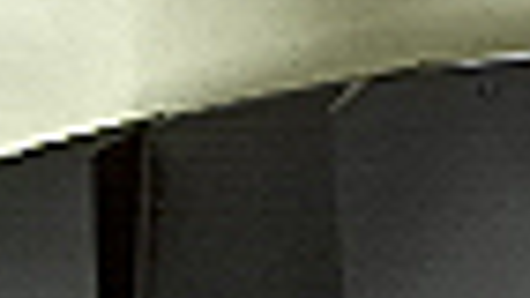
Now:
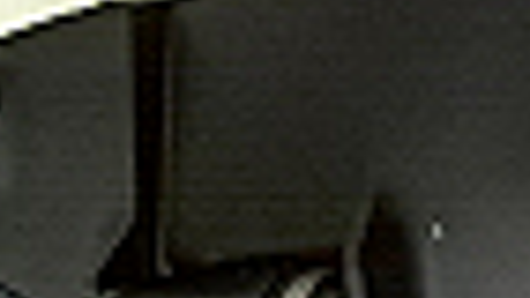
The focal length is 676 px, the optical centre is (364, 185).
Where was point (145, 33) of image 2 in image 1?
[111, 181]
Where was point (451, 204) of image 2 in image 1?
out of view
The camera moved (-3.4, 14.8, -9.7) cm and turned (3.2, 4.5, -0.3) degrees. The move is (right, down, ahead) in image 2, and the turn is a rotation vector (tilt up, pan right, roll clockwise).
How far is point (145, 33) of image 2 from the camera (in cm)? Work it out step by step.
In image 1: (111, 181)
Lens distortion: small
Without the rotation = (111, 181) rotated by (-3.2, -4.5, 0.3) degrees = (48, 218)
Disparity in y = 218 - 33 = 185 px
Pixels from centre = 218 - 185 = 33 px
Depth = (focal length · move down - pixels from centre · move ahead) / disparity = (676 · 14.8 - 33 · (-9.7)) / 185 = (10004.8 - (-320.1)) / 185 = 10324.9 / 185 = 55.8 cm
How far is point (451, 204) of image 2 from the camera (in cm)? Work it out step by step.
In image 1: out of view, so can't triangulate
Estimated depth ≈ 42.2 cm
